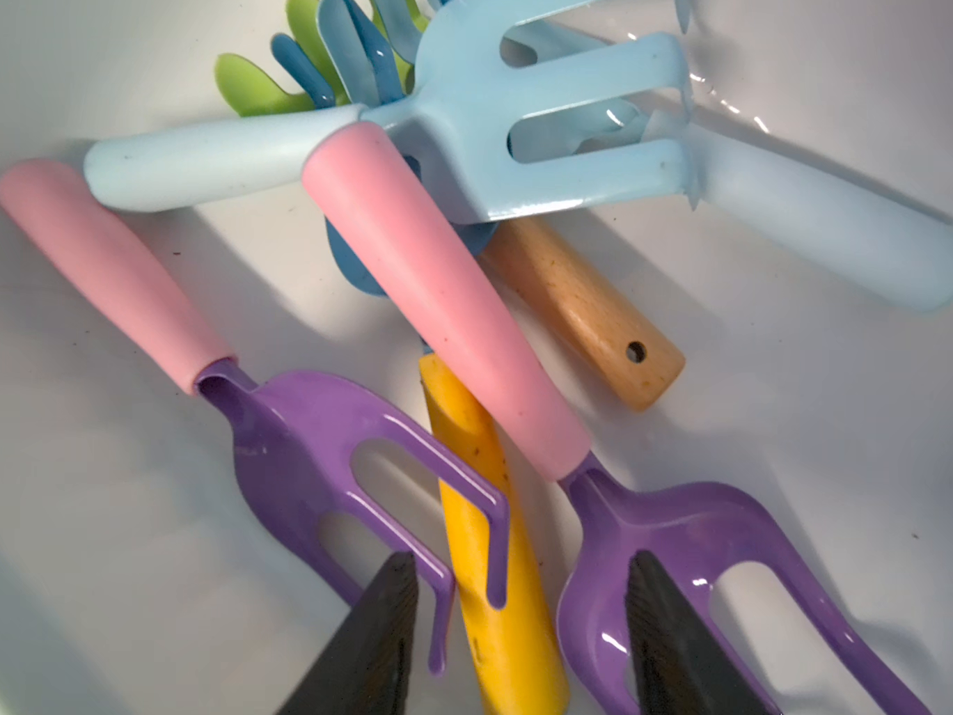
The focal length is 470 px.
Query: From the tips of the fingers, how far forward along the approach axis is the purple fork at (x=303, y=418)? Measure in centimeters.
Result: 4.9 cm.
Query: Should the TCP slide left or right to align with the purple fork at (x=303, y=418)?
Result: Left.
